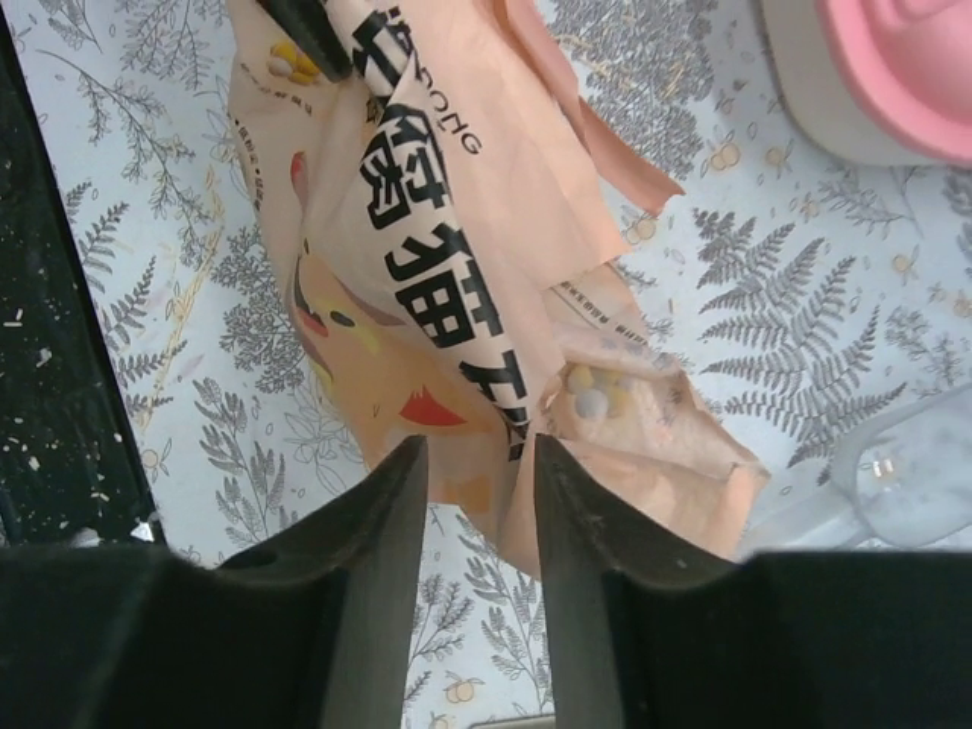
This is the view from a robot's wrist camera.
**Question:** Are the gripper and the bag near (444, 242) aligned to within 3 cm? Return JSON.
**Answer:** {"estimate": false}

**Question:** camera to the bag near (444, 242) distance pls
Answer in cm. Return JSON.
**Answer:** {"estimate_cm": 13.3}

